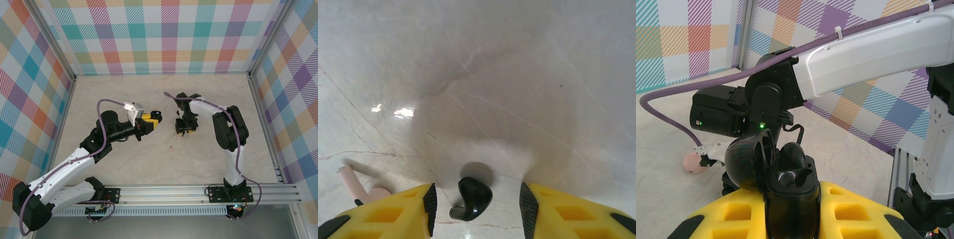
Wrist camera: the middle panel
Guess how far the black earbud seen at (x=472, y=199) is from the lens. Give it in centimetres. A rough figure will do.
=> It's 9 centimetres away.
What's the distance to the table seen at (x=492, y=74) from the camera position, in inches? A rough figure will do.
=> Around 3 inches.
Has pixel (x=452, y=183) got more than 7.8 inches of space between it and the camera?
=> No
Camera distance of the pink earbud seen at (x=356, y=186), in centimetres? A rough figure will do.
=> Approximately 9 centimetres.
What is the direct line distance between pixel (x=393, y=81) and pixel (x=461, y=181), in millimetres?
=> Approximately 53 millimetres.
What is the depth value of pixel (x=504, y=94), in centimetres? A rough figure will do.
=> It's 7 centimetres away.
